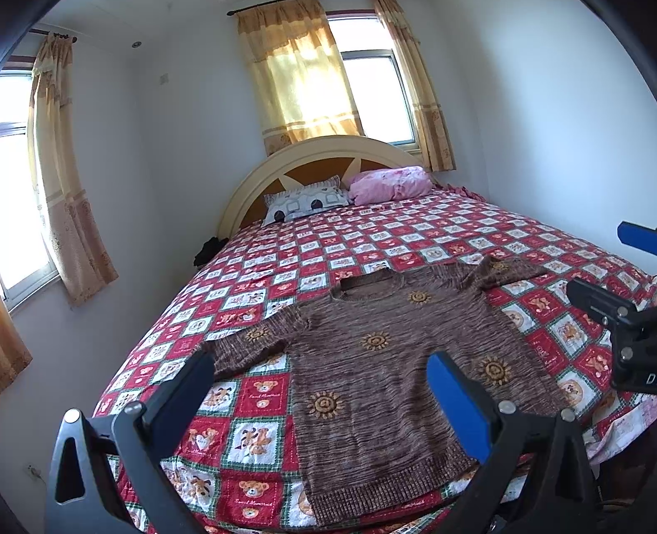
Input: Which of these is closer to the viewer: the bed near (368, 246) or the brown sweater near (393, 363)? Answer in a sentence.
Output: The bed near (368, 246) and the brown sweater near (393, 363) differ in depth, and the closer of them is the brown sweater.
Input: Distance of the point at (457, 113) from the lens? [feet] Answer in a sentence.
Output: The point at (457, 113) has a depth from the camera of 5.9 feet.
Input: Please tell me the depth of the point at (230, 216) as seen from the camera. [feet] Tell me briefly.
Output: The point at (230, 216) is at a depth of 6.4 feet.
Input: Compare the depth of the point at (285, 363) and the point at (109, 218); which is closer to the camera? Answer in a sentence.
Output: Looking at the point at (285, 363) and the point at (109, 218), the camera sits closer to the point at (285, 363).
Input: how far away is the point at (119, 178) from the camera in this shot
[feet] Answer in a sentence.
Output: Measured from the camera, the point at (119, 178) is 4.4 feet away.
Input: Looking at this photo, what's the depth of the point at (198, 97)? [feet] Answer in a sentence.
Output: The camera sees the point at (198, 97) at a depth of 5.3 feet.
